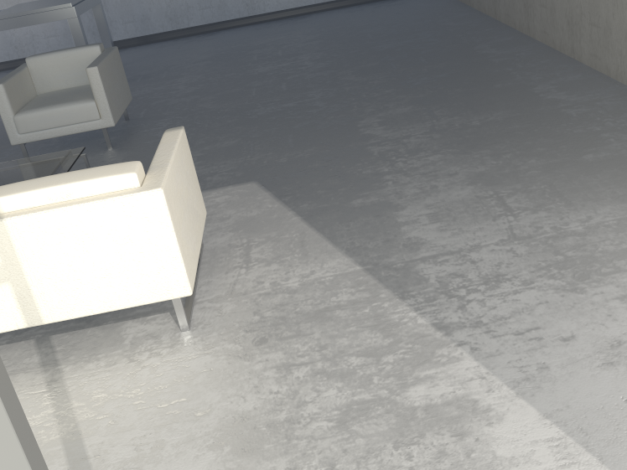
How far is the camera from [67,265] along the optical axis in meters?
2.73

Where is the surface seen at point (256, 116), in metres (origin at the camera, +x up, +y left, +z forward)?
(0.89, 0.42, 5.55)

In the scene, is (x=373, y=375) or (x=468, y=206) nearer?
(x=373, y=375)

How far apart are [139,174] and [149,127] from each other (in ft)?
10.5

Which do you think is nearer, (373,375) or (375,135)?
(373,375)

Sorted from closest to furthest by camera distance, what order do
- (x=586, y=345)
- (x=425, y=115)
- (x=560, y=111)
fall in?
(x=586, y=345) < (x=560, y=111) < (x=425, y=115)

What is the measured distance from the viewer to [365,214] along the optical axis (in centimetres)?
357

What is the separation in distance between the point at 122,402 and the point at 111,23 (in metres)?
8.00

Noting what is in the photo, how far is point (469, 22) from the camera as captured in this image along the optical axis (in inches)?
290

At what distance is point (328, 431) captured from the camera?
2.21 meters

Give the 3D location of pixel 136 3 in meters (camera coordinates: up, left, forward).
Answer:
(2.95, 2.25, 9.50)

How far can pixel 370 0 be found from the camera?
9.64 meters

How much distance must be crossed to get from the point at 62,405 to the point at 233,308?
721mm

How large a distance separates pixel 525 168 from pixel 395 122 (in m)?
1.28

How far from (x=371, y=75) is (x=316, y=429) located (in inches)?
169

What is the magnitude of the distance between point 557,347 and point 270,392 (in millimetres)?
936

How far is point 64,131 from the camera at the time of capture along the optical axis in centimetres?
536

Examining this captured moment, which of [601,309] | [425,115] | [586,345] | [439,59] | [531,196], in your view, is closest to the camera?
[586,345]

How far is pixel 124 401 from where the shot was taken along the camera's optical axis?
2546 mm

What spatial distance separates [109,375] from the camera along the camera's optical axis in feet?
8.88

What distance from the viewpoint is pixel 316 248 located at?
10.9ft

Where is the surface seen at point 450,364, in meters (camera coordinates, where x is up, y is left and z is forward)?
(-0.41, -0.44, 2.38)
